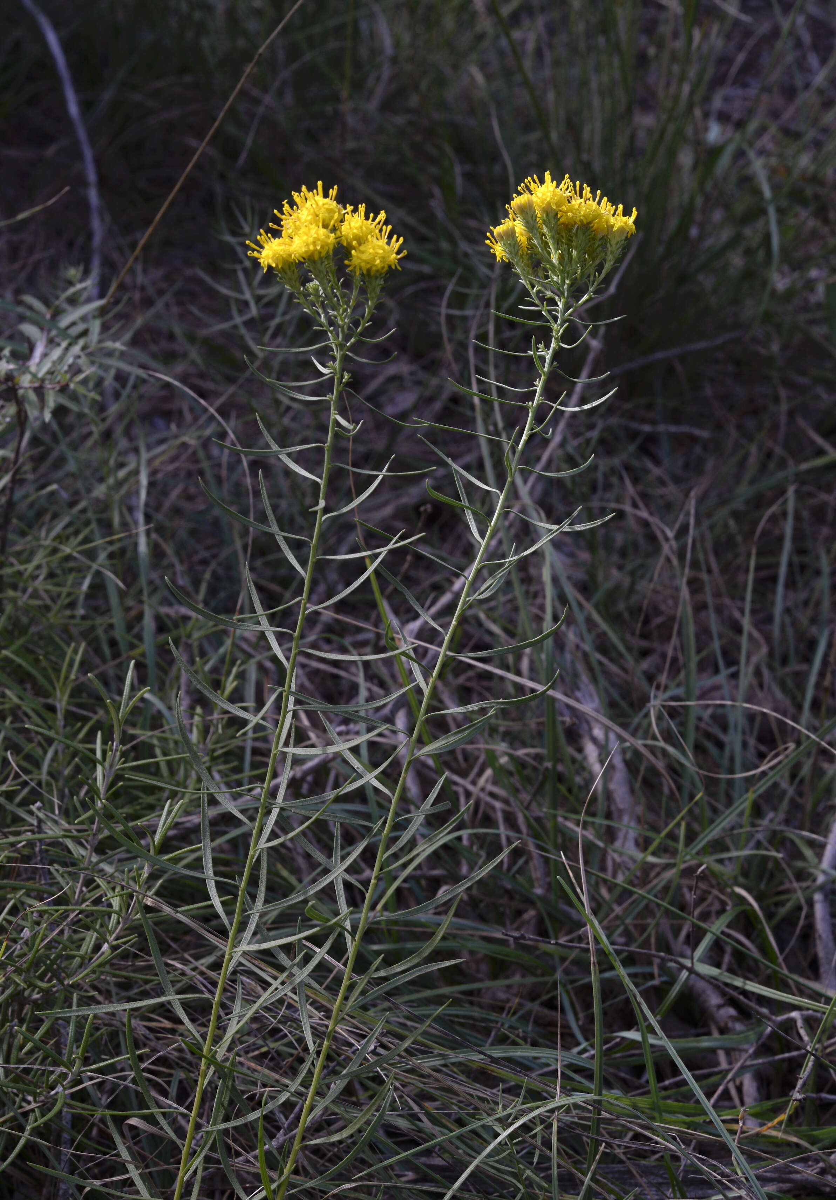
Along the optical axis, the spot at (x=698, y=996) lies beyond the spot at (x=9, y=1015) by 4.3 inches.
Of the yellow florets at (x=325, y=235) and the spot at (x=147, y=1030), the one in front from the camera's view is the yellow florets at (x=325, y=235).
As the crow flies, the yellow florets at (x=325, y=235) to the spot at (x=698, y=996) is 13.5 inches.
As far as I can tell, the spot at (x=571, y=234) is 14.7 inches from the camera.
